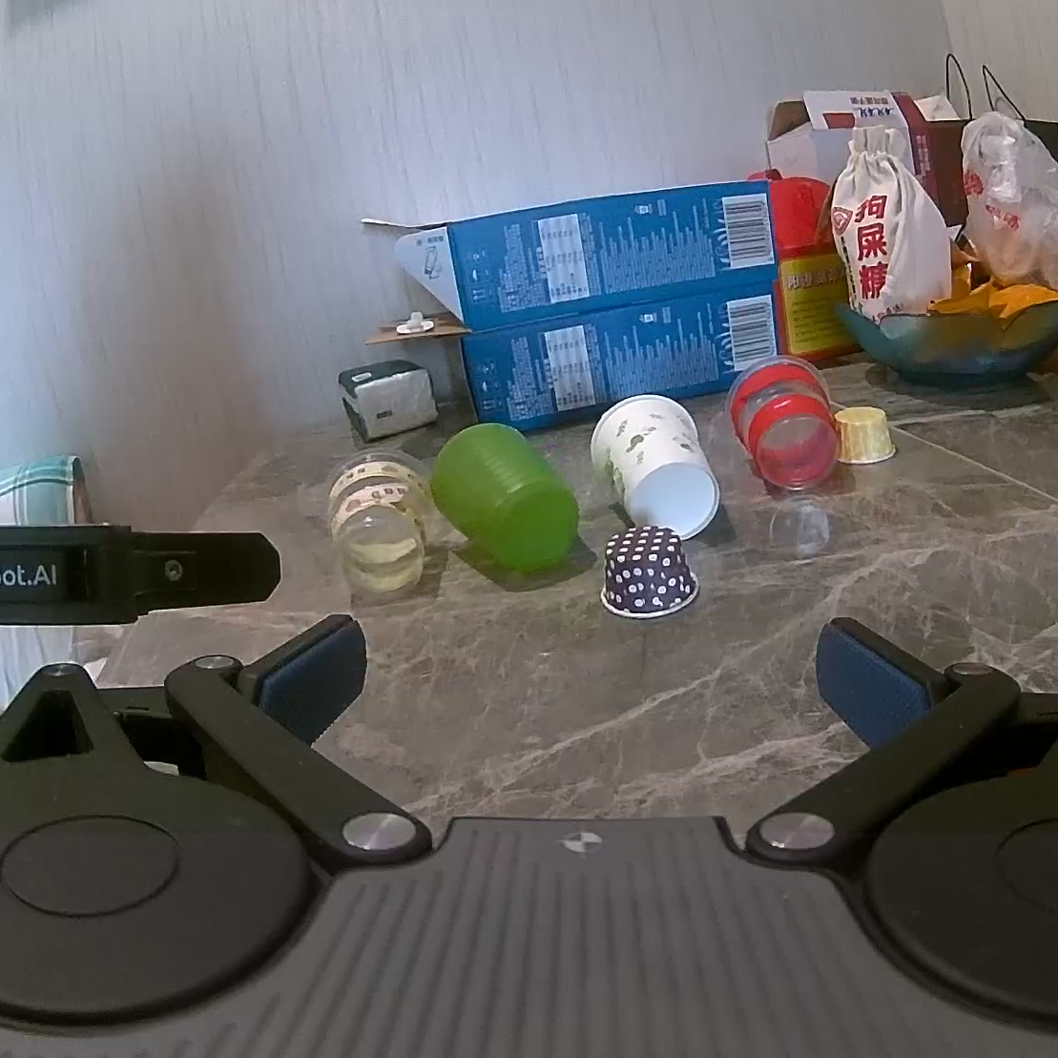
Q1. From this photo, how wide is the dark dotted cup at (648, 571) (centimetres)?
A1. Around 4.2cm, I'd say.

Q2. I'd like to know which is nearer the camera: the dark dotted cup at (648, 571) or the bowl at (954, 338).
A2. The nearer one is the dark dotted cup.

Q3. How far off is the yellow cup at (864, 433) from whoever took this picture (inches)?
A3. Estimated at 17.7in.

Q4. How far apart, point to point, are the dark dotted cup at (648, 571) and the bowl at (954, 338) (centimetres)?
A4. ~35.6cm

